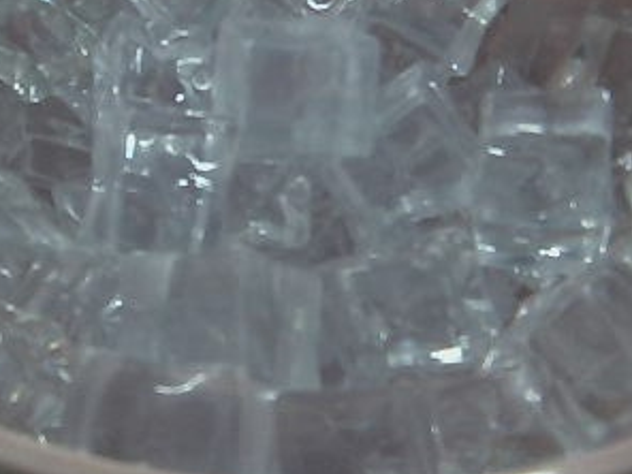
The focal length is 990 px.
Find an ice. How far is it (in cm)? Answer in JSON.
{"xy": [295, 84], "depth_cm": 17.3}
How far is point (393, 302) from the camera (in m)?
0.156
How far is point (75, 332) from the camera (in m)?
0.147
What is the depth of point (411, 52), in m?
0.209
